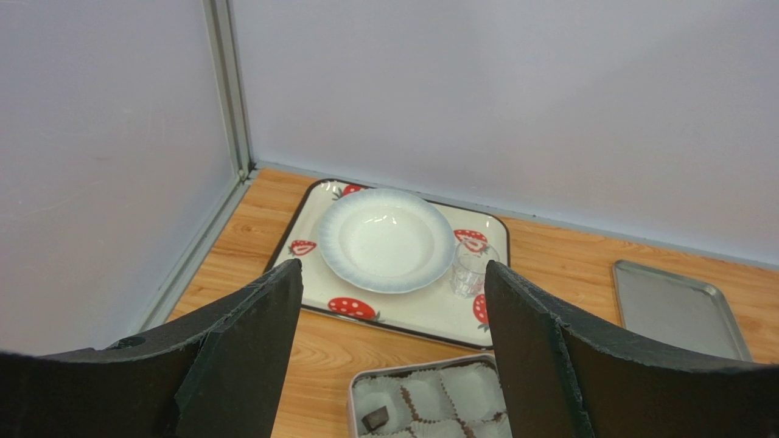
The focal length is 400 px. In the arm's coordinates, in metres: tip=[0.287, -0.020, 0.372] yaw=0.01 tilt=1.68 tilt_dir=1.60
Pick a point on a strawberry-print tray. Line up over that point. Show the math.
Strawberry-print tray: pixel (426, 312)
Where the gripper would land: below the image
Offset right in the image ≈ 0.092 m
Offset up in the image ≈ 0.224 m
Image right, in the arm's axes = (cos(yaw), sin(yaw)) = (cos(0.01), sin(0.01)) = (1.000, 0.010)
Image up, in the arm's axes = (-sin(yaw), cos(yaw)) = (-0.010, 1.000)
Move = offset right × image right + offset up × image up = 0.092 × (1.000, 0.010) + 0.224 × (-0.010, 1.000) = (0.090, 0.225) m
New position = tip + move = (0.287, -0.020) + (0.090, 0.225) = (0.377, 0.205) m
Length of the move = √(0.090² + 0.225²) = 0.242 m
Lined up before moving (within 0.02 m)? 0.242 ≥ 0.02, so no
